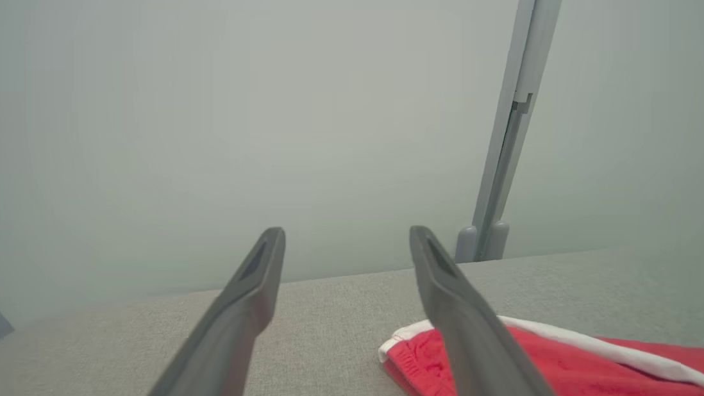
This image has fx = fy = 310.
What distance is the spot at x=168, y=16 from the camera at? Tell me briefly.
About 41.0 centimetres from the camera.

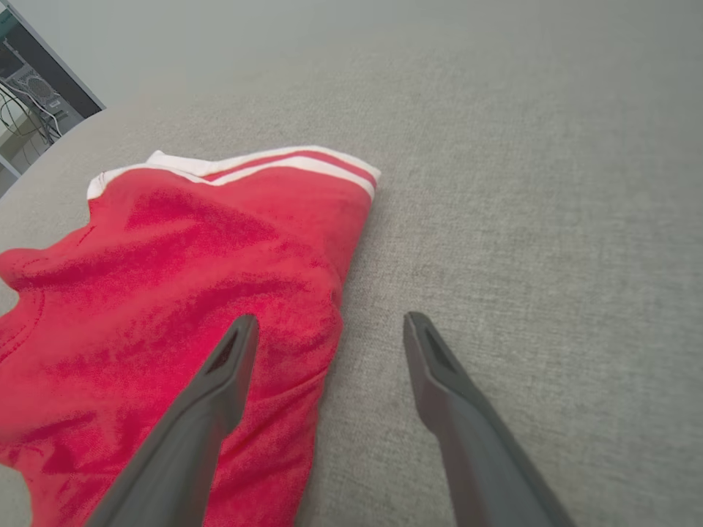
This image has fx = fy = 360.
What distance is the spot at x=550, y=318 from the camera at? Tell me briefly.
About 10.8 centimetres from the camera.

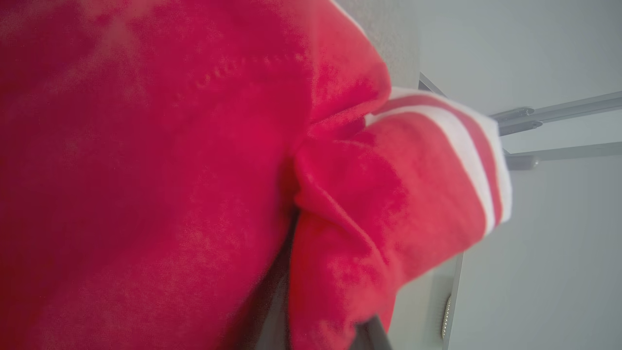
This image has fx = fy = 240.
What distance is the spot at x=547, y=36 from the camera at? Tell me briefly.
About 40.7 centimetres from the camera.

